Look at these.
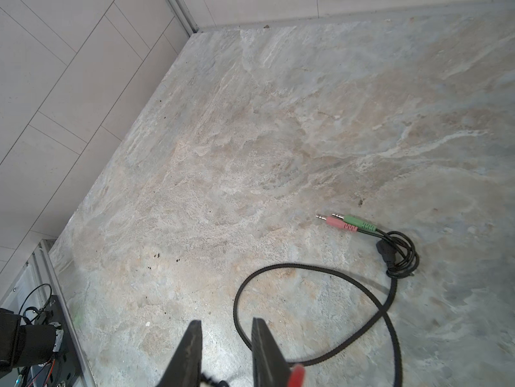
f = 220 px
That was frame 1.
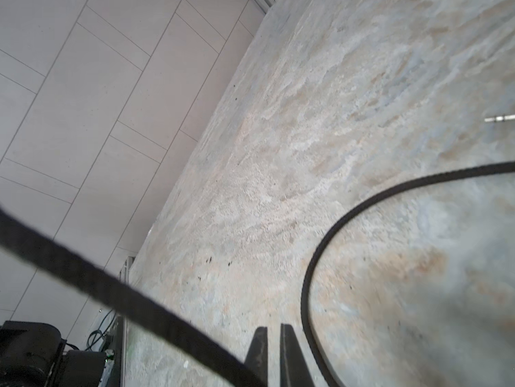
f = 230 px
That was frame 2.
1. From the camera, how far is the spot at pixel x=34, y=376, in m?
0.291 m.
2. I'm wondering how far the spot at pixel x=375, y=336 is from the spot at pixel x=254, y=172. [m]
0.212 m.
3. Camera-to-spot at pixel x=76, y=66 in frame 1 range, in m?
0.494 m.
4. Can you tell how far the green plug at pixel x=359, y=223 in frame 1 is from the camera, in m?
0.266 m.
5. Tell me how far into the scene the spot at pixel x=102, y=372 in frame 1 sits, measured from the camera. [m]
0.307 m.
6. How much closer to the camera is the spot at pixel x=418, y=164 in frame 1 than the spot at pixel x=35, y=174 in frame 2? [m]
0.259 m.
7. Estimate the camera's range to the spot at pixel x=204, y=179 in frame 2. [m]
0.437 m.
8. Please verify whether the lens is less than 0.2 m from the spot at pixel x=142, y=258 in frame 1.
No.
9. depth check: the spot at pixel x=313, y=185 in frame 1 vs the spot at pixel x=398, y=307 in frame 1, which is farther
The spot at pixel x=313, y=185 in frame 1.
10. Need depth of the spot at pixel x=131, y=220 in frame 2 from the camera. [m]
0.634 m.
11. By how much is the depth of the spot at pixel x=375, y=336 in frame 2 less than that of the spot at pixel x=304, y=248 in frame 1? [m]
0.169 m.
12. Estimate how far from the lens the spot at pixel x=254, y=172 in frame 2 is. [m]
0.293 m.
